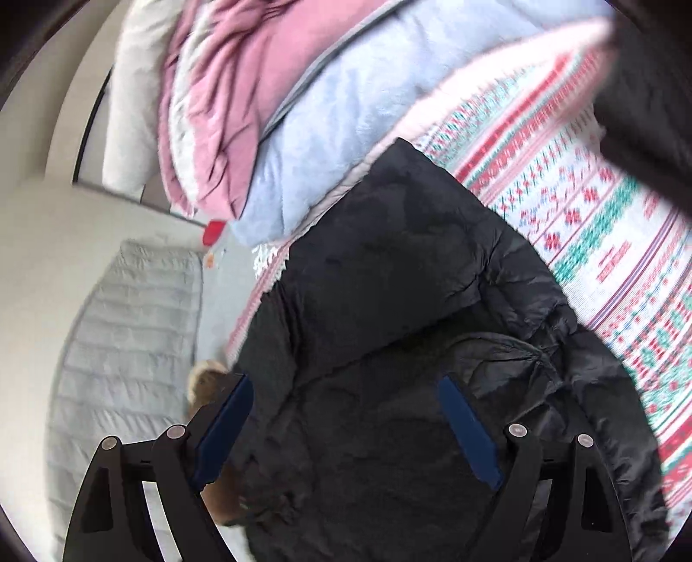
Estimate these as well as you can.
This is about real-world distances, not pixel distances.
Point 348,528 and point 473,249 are 11.0 inches apart.
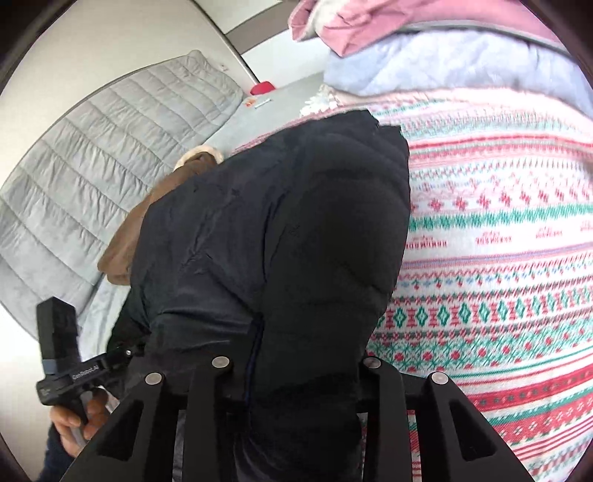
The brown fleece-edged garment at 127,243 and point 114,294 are 6.8 inches apart.
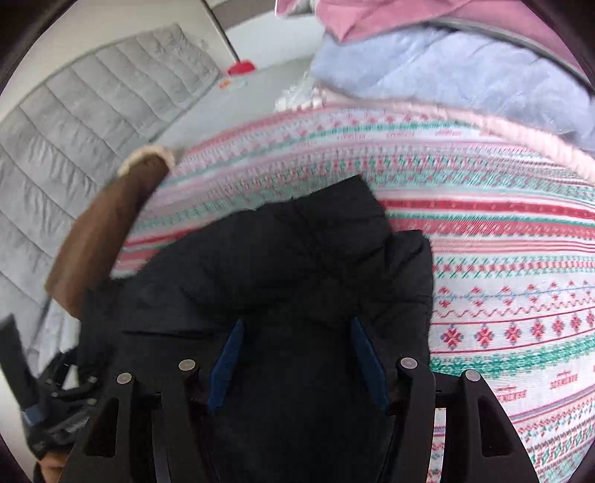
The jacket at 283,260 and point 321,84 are 14.4 inches apart.
